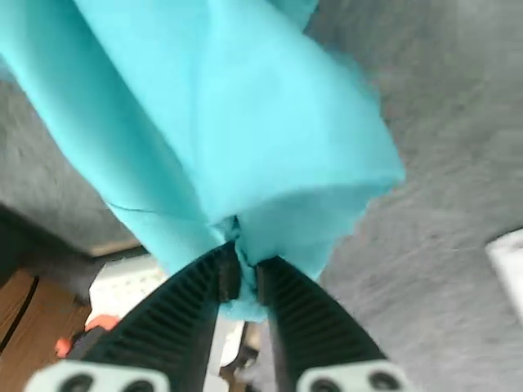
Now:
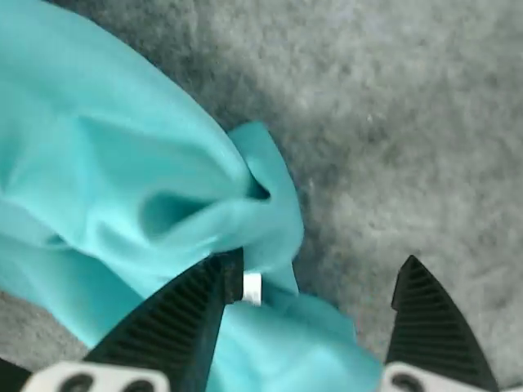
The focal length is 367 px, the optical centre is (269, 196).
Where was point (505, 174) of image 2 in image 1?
out of view
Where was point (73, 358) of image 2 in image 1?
[64, 190]
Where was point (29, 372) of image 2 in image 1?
[19, 216]
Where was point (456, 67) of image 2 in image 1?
out of view
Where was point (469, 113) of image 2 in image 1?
out of view
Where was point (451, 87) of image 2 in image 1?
out of view
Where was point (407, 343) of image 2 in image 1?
on the gripper
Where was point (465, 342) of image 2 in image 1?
on the gripper
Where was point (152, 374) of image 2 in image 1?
on the gripper
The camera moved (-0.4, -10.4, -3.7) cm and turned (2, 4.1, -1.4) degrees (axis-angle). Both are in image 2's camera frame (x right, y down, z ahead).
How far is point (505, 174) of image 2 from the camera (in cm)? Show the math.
Same point in image 1: out of view, so can't triangulate
Depth by eye ≈ 15.5 cm
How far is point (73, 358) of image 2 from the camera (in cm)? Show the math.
Same point in image 1: (64, 190)
Lens distortion: small
Without the rotation = (64, 190) rotated by (-2, -4.1, 1.4) degrees = (28, 197)
Disparity in y = 197 − 358 = -161 px
Pixels from centre = 197 − 196 = 1 px
Depth = (focal length × move down − pixels from centre × move ahead) / disparity = (367 × (-10.4) − 1 × (-3.7)) / (-161) = (-3816.8 − (-3.7)) / (-161) = -3813.1 / (-161) = 23.7 cm
